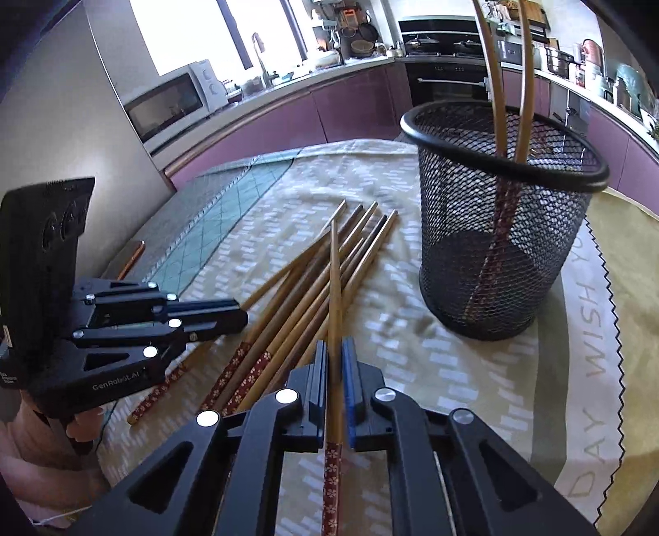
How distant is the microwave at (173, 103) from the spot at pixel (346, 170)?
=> approx 0.791 metres
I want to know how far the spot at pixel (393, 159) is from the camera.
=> Somewhere near 0.243 metres.
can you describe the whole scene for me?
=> a black gripper is reaching over a table covered with a patterned cloth, where a bunch of wooden sticks with decorated ends lies in a loose pile. a round black mesh container with a couple of sticks in it stands to the right. behind the table is a kitchen with purple cabinets, a pale countertop and a bright window.
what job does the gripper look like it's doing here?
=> it seems to be picking up chopsticks one at a time and putting them in the black mesh holder.
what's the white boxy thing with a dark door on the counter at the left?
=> a microwave
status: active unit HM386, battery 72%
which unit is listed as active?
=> unit HM386
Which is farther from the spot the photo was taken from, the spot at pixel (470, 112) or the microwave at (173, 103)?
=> The microwave at (173, 103).
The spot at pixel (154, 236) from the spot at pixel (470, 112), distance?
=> ~0.410 metres
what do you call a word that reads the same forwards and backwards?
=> a palindrome
